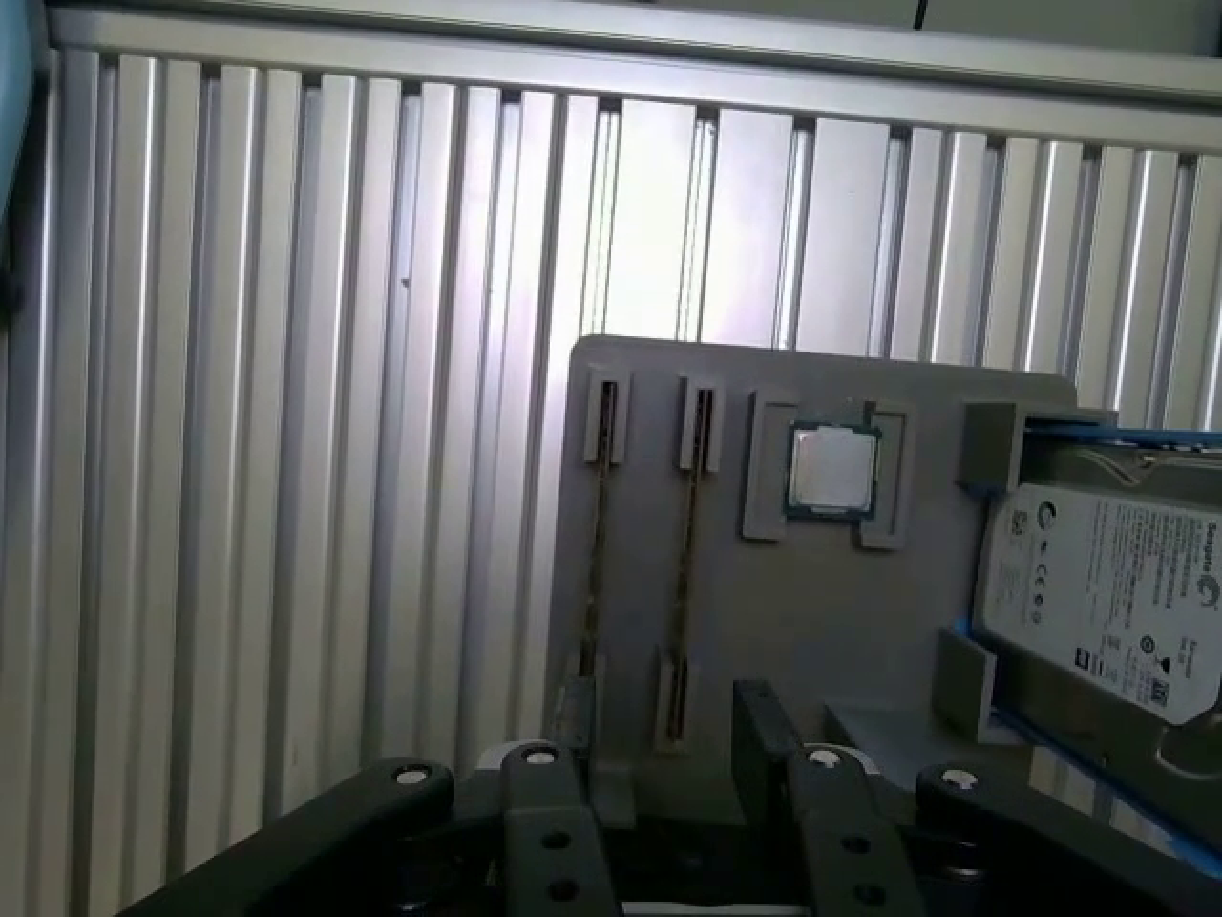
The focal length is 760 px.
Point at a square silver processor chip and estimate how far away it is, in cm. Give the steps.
Location: (829, 453)
Opposite edges: (832, 425), (832, 516)
Size in pixels = 516 - 425 = 91 px
Physical size ≈ 3.6 cm
Depth = focal length * physical size / size in pixels = 760 * 3.6 / 91 = 30.1 cm
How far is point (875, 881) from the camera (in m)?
0.08
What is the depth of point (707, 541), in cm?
30.5
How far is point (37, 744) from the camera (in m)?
0.32
